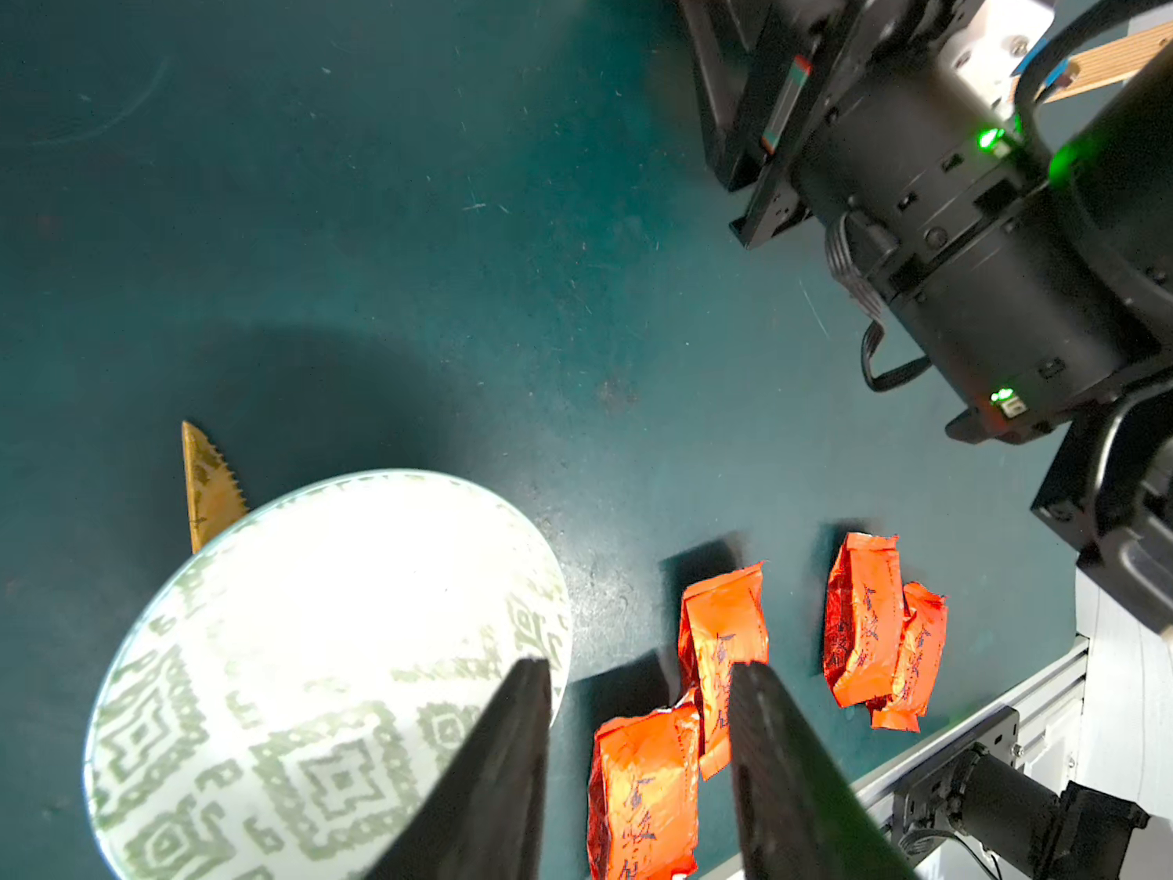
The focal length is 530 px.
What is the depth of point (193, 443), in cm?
16.2
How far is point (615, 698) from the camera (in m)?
0.258
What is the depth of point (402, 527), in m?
0.181
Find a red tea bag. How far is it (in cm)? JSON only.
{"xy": [863, 611], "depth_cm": 32.8}
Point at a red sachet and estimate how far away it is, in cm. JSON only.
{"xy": [644, 773], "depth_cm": 23.7}
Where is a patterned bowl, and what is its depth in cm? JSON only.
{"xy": [319, 653], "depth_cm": 17.5}
